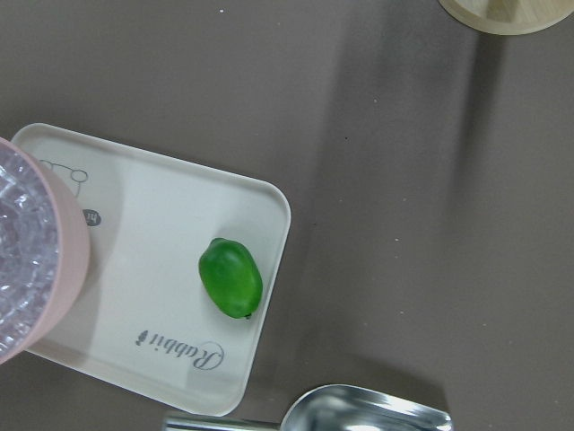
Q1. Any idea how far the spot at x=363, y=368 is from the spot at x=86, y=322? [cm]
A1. 27.1 cm

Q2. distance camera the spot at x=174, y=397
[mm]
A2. 388 mm

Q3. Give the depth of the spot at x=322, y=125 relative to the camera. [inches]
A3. 15.5 in

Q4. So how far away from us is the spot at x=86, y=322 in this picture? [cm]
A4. 40.9 cm

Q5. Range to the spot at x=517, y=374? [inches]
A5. 13.7 in

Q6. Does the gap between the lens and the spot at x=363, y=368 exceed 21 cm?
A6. yes

